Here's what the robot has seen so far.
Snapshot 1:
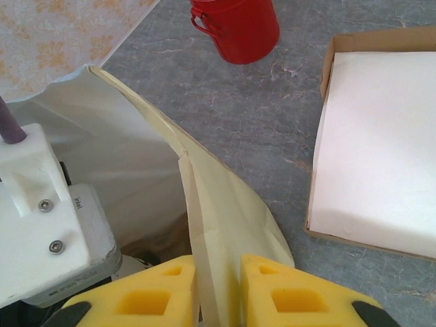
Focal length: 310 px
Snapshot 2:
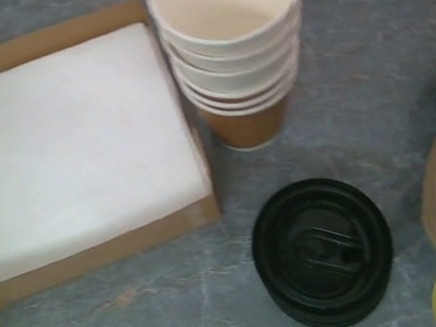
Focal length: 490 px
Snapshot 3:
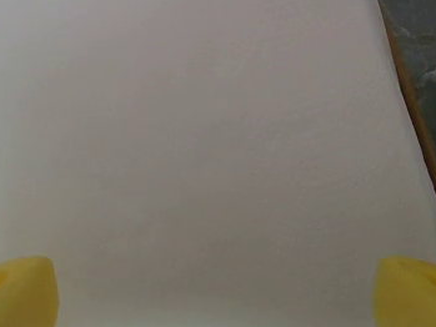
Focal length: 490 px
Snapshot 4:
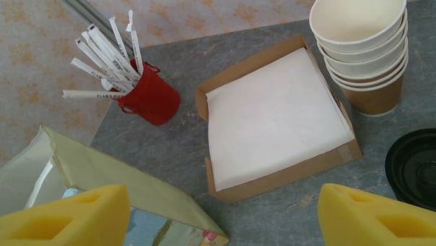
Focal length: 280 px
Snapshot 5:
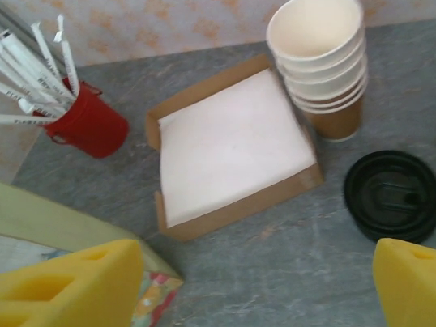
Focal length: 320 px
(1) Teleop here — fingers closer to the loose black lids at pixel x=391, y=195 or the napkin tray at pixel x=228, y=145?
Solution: The loose black lids.
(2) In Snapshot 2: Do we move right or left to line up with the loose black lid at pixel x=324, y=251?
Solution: Right.
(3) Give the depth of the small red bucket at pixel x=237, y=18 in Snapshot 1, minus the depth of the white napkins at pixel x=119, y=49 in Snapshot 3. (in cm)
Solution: 22.5 cm.
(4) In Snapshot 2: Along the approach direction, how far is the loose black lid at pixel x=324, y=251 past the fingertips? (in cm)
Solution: 18.1 cm.
